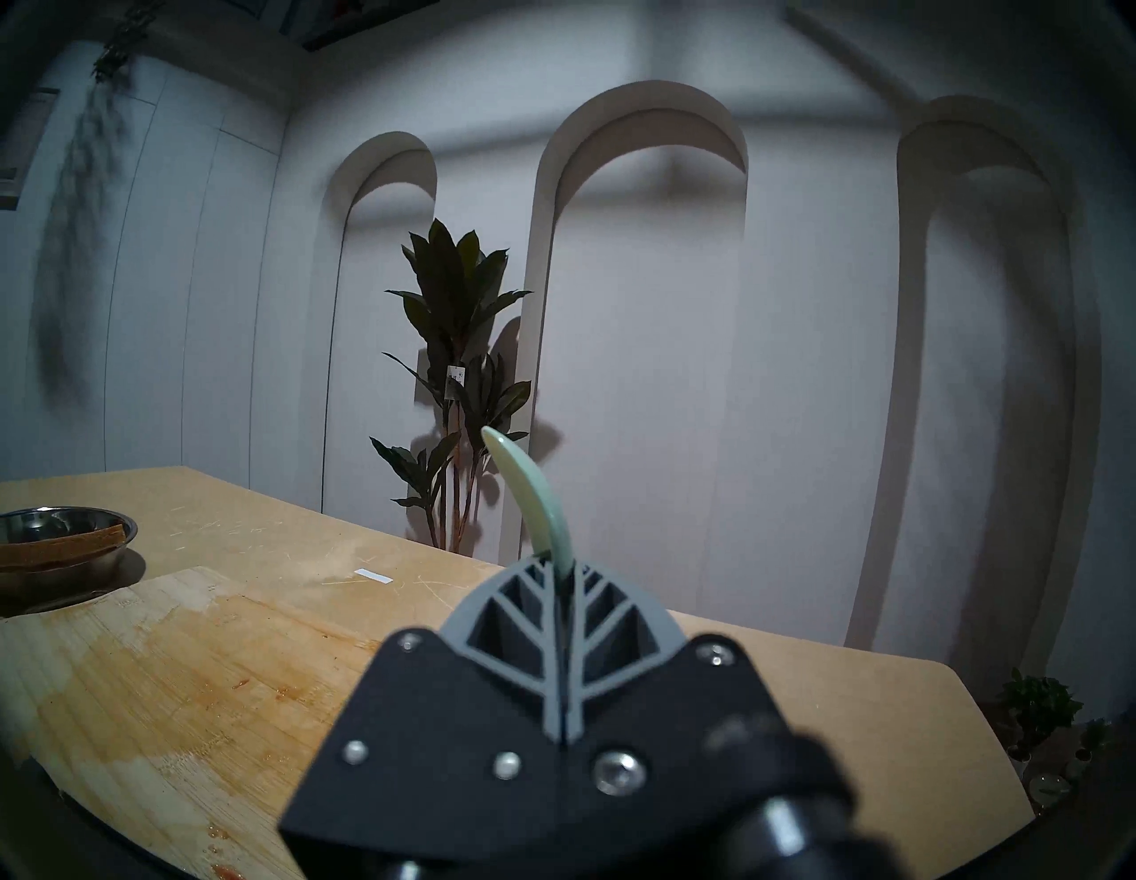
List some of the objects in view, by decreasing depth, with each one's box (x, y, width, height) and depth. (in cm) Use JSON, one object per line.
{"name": "small green plant", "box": [370, 434, 89, 112], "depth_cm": 160.0}
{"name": "tall green potted plant", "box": [370, 219, 161, 333], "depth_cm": 149.6}

